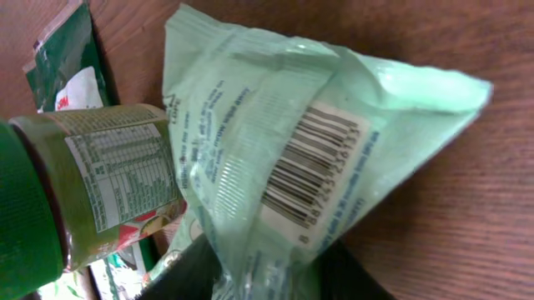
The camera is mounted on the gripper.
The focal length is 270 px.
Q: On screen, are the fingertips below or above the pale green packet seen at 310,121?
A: below
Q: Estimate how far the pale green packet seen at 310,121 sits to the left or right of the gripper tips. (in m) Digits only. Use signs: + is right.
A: 0.012
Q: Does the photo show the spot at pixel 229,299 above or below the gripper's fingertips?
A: below
